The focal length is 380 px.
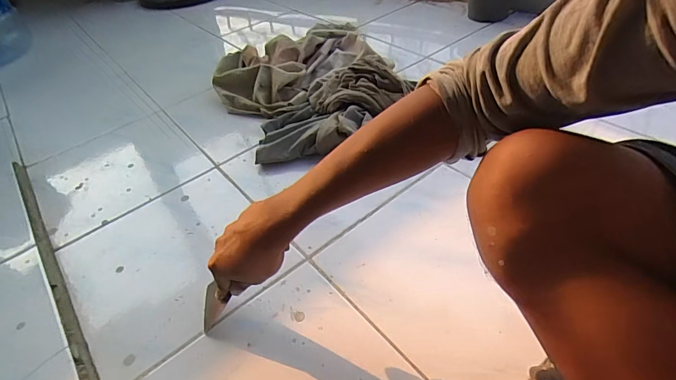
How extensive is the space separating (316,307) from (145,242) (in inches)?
12.41

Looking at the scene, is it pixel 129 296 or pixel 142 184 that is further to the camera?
pixel 142 184

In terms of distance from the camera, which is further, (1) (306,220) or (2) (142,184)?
(2) (142,184)

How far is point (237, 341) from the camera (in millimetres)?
480

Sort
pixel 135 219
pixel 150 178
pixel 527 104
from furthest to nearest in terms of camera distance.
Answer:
pixel 150 178 > pixel 135 219 > pixel 527 104

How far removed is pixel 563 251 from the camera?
0.910 ft

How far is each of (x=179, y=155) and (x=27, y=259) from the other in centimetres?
30.4

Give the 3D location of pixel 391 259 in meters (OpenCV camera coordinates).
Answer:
(0.077, 0.100, 0.548)

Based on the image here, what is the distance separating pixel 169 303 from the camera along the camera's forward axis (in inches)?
20.95

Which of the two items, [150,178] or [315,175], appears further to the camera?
[150,178]

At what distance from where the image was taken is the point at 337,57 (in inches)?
38.71

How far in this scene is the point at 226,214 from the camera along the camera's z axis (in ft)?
2.129

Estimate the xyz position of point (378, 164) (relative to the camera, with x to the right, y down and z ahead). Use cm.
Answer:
(3.8, -2.4, 36.1)

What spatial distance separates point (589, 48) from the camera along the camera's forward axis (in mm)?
251

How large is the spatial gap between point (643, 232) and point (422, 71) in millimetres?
796

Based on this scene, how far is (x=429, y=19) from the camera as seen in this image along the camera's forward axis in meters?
1.284

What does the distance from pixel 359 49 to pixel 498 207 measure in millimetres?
781

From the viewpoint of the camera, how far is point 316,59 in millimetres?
974

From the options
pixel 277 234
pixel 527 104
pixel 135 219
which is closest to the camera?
pixel 527 104

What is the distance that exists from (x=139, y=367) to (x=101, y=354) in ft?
0.197

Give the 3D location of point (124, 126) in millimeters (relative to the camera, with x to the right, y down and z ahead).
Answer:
(-491, -146, 881)

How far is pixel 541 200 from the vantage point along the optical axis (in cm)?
27.8

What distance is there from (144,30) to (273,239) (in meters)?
1.288
